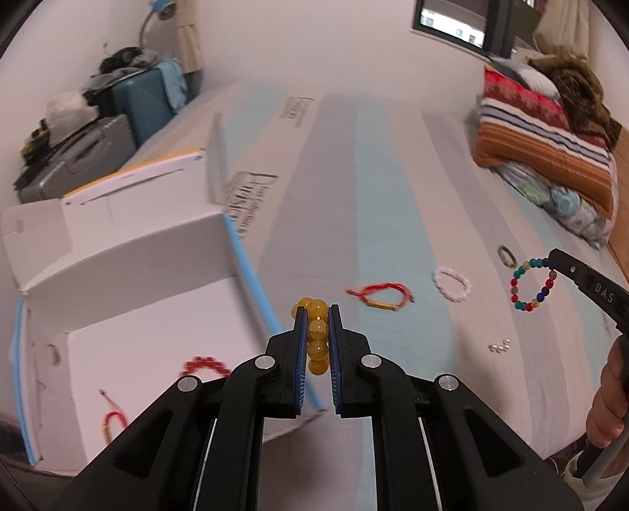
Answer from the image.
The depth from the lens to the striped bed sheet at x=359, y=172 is 58.8cm.
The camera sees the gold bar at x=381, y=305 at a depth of 33.4cm.
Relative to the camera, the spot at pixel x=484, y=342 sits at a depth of 30.5cm.
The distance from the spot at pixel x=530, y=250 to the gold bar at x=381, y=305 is 49.1cm.
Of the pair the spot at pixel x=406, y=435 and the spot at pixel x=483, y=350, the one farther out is the spot at pixel x=483, y=350.
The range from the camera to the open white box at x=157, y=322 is 28.5cm.
